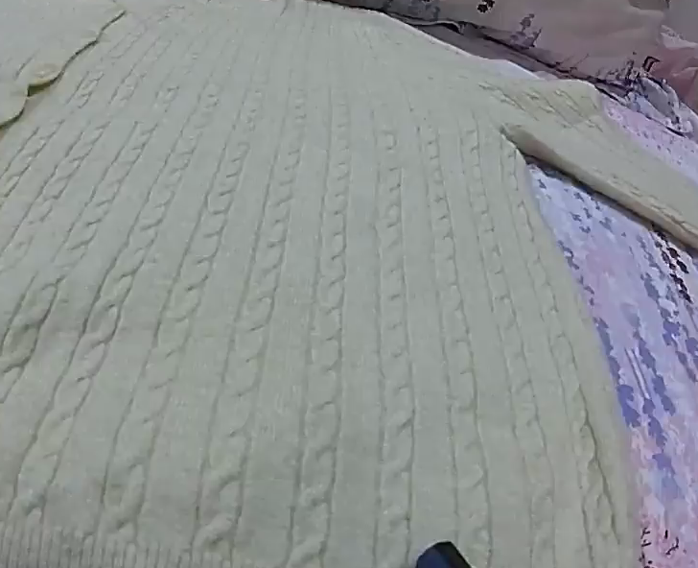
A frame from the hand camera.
Question: I'd like the distance from the camera to the spot at pixel (x=91, y=546). I need it in inches. Say it as you would aloud.
Answer: Four inches

Question: How far away does the spot at pixel (x=374, y=212) sit from the point where this was shot in inches? Say it as you would aloud.
Answer: Eight inches

Question: So how far away from us is the spot at pixel (x=510, y=96) in this picture in inches? Say it as you would aloud.
Answer: Fourteen inches

Question: Which is further off, the spot at pixel (x=201, y=380) or the spot at pixel (x=348, y=354)?
Answer: The spot at pixel (x=348, y=354)

Question: what is distance of the spot at pixel (x=434, y=344) to the camera
I need it in inches. Say it as you would aloud.
Answer: Seven inches

Question: Using depth, how far is the spot at pixel (x=348, y=354) from the spot at pixel (x=434, y=344) in inches? Say it as you would aloud.
Answer: One inch

